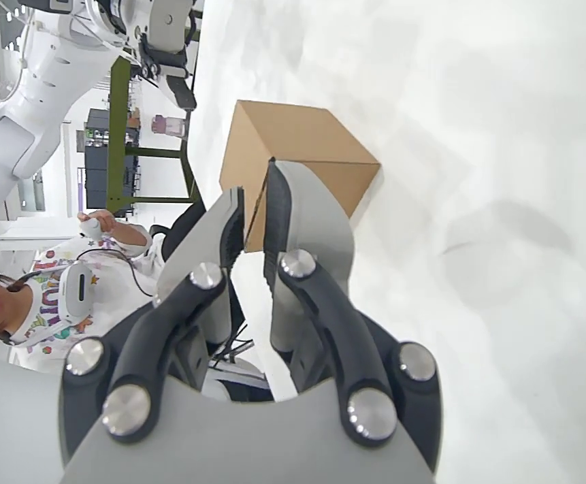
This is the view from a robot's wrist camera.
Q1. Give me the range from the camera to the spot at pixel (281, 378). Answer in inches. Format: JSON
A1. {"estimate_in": 15.5}

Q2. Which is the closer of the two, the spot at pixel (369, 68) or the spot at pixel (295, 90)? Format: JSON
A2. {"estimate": "spot at pixel (369, 68)"}

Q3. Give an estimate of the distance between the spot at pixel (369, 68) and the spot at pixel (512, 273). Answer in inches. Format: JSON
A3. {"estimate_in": 6.3}

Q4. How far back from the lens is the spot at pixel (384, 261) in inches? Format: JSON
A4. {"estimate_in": 9.2}

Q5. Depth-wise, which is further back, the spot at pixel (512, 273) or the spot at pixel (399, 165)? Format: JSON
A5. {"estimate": "spot at pixel (399, 165)"}

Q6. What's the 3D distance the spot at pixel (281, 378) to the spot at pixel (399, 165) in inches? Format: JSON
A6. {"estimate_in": 11.3}

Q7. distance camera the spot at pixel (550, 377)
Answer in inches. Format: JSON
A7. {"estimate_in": 5.9}

